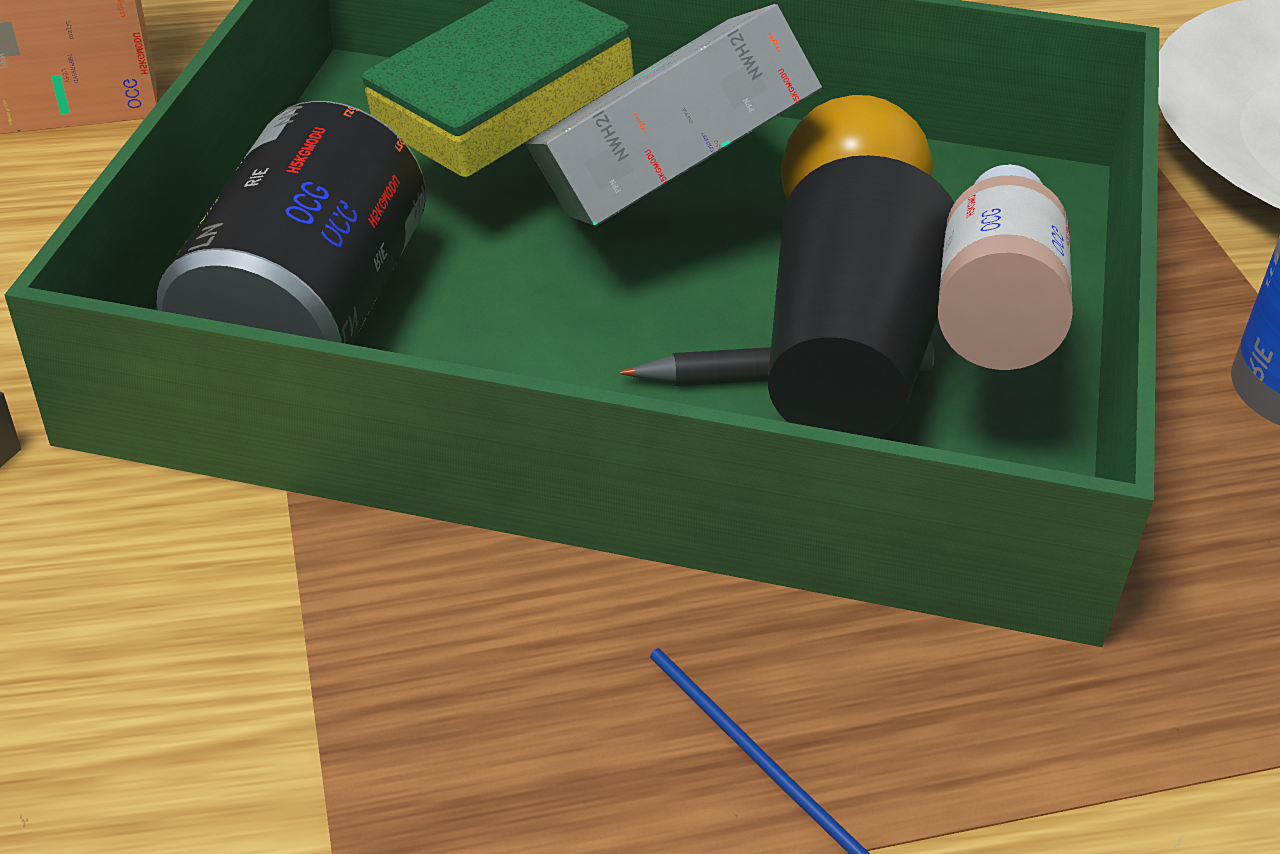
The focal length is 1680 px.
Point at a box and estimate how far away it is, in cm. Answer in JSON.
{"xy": [674, 115], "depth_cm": 66.9}
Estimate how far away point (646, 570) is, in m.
0.608
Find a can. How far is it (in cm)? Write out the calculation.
Position in the image: (302, 227)
Endpoints: (222, 190), (387, 279)
Size in the image = √((387 − 222)² + (279 − 190)²) = 187 px
Real size ≈ 7.1 cm
Depth = focal length × real size / size in the image = 1680 × 7.1 / 187 = 63.8 cm
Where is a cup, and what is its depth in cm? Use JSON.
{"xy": [856, 293], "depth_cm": 61.4}
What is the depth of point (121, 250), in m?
0.663
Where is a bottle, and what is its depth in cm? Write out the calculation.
Position in the image: (1006, 271)
Endpoints: (942, 267), (1070, 267)
Size in the image = 1070 − 942 = 128 px
Real size ≈ 4.4 cm
Depth = focal length × real size / size in the image = 1680 × 4.4 / 128 = 57.8 cm
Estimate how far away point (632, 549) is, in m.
0.610
